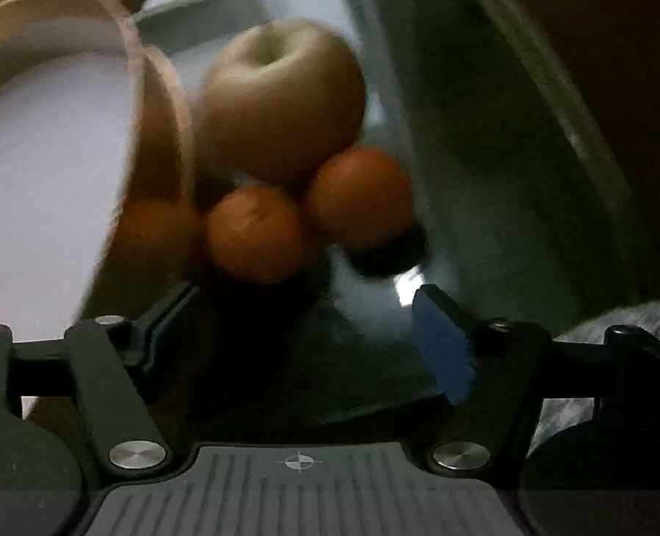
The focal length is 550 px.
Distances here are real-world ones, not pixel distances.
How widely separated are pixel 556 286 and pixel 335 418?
0.375ft

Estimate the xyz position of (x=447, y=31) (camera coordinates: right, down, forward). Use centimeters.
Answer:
(7.4, -14.4, 31.4)

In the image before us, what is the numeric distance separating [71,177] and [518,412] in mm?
303

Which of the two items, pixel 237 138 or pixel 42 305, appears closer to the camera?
pixel 237 138

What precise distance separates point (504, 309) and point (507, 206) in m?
0.052

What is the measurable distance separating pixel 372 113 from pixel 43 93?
240 millimetres

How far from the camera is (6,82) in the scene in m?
0.355

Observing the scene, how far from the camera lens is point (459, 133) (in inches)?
11.10

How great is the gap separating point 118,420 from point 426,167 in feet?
0.771

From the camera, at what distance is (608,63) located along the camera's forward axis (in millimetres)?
254

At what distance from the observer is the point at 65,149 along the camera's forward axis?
315mm

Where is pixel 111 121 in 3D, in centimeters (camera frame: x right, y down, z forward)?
(-13.2, -8.6, 30.8)

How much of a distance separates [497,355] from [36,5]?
13.97 inches

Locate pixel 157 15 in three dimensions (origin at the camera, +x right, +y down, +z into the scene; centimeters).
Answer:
(-13.6, -19.6, 38.6)

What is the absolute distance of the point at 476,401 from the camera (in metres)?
0.076

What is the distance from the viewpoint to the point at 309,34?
22.1 cm

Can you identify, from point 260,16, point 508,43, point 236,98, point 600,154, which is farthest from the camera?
point 260,16

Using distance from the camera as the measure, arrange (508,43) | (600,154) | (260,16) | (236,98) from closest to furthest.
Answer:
(236,98) → (600,154) → (508,43) → (260,16)

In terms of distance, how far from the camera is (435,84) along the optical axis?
0.299 m

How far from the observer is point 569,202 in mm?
249

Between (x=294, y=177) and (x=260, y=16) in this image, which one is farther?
(x=260, y=16)

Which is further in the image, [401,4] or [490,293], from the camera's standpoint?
[401,4]

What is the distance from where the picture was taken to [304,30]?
222 mm
